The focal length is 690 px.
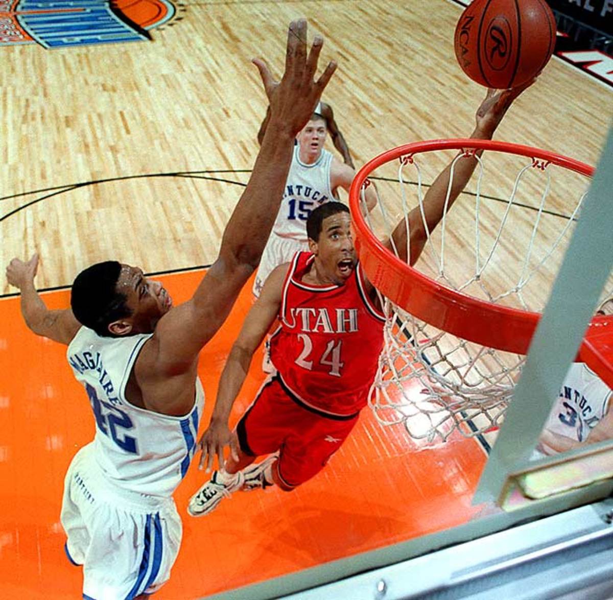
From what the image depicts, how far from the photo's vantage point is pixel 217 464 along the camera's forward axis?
112 inches

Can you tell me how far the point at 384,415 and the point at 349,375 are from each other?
0.85 meters

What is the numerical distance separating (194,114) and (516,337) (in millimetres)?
5339

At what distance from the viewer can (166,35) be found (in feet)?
26.1

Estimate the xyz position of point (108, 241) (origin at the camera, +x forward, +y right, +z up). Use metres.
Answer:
(4.28, -1.23, 0.36)

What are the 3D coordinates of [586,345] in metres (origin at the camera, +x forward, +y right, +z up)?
(0.67, 0.27, -0.04)

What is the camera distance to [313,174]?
11.2 ft

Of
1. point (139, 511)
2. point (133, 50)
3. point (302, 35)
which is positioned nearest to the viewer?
point (302, 35)

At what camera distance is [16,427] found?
3.03 metres

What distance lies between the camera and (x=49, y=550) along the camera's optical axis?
2.53 m

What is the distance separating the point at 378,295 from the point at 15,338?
2102 millimetres

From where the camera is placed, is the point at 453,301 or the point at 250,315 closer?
the point at 453,301

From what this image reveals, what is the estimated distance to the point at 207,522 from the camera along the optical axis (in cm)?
268

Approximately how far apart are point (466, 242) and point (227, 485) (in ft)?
7.85

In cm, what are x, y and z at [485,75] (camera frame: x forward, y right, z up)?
(226, 58, 73)

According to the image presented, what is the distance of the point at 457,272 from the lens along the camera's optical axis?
13.4 feet

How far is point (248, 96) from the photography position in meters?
6.48

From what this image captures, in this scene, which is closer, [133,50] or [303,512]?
[303,512]

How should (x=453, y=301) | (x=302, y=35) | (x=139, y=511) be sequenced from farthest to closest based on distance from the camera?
1. (x=139, y=511)
2. (x=453, y=301)
3. (x=302, y=35)

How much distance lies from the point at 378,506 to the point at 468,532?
1726 mm

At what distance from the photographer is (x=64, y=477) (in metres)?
2.83

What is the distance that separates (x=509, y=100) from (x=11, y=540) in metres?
2.32

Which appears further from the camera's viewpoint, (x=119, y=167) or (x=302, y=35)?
(x=119, y=167)
